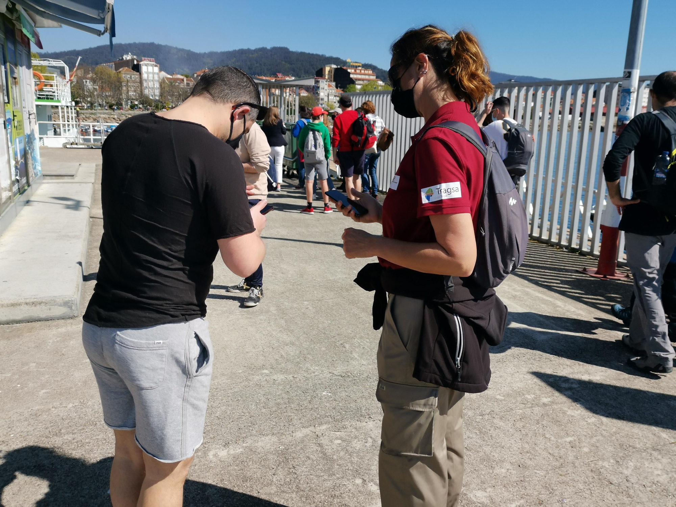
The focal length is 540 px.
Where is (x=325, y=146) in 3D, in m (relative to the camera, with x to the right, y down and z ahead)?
(-0.22, -1.92, 9.72)

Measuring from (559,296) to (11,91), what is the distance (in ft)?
26.2

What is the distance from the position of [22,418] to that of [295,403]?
5.11 feet

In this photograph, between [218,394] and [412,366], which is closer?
[412,366]

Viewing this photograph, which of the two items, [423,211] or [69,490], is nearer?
[423,211]

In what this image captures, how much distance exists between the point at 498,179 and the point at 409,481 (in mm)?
1070

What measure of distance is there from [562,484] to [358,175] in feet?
25.5

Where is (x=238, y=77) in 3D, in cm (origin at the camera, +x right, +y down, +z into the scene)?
(-35, -62, 189)

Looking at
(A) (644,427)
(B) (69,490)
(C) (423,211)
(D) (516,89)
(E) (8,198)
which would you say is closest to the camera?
(C) (423,211)

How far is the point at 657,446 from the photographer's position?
303 centimetres

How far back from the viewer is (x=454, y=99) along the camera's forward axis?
73.9 inches

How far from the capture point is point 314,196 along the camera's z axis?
11641 mm

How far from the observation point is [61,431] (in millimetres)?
2969

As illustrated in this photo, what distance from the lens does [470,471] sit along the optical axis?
109 inches

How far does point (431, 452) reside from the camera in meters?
1.84

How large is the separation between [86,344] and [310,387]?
197 cm

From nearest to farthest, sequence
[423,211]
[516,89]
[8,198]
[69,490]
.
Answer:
1. [423,211]
2. [69,490]
3. [8,198]
4. [516,89]

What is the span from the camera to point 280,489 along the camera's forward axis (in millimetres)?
2584

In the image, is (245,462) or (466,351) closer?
(466,351)

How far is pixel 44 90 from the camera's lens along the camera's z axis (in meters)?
23.5

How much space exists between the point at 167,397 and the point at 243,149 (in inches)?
141

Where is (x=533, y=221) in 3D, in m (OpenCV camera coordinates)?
(2.93, -0.47, 8.14)

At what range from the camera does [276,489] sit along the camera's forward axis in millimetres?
2584
